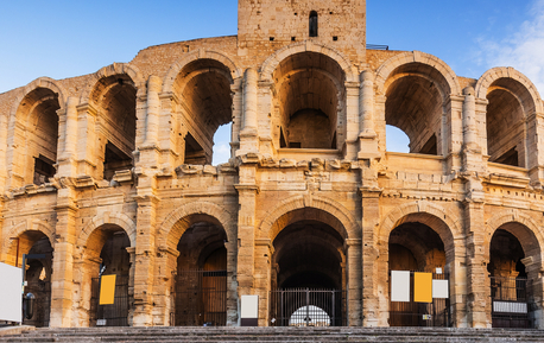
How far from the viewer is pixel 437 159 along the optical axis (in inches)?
800

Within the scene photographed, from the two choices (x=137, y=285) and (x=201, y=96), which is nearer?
(x=137, y=285)

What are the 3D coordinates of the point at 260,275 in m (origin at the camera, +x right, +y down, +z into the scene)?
(-0.33, 3.16, 18.34)

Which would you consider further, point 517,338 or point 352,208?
point 352,208

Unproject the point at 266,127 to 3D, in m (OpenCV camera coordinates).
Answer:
(-0.16, -1.43, 19.74)

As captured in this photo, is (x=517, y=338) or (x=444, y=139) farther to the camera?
(x=444, y=139)

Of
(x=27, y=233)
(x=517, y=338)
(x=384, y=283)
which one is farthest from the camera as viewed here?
(x=27, y=233)

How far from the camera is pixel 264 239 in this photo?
18.7 meters

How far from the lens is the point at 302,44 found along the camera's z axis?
2055 cm

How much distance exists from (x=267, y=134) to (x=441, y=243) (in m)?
8.05

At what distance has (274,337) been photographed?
1287 cm

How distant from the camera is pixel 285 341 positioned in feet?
40.1

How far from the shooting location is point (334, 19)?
21470 millimetres

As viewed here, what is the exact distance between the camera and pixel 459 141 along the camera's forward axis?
20005 millimetres

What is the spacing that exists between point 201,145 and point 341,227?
7.80 meters

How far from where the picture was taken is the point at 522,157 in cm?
2160

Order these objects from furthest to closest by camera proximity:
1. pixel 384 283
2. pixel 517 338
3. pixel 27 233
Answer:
pixel 27 233 → pixel 384 283 → pixel 517 338

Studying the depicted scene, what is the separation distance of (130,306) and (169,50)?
29.2ft

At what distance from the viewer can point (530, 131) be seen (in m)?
21.3

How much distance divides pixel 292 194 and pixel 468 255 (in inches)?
233

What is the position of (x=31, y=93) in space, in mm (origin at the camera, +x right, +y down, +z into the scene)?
(-8973, -2928, 23128)

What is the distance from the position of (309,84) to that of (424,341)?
41.7ft

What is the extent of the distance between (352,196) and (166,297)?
6.61 metres
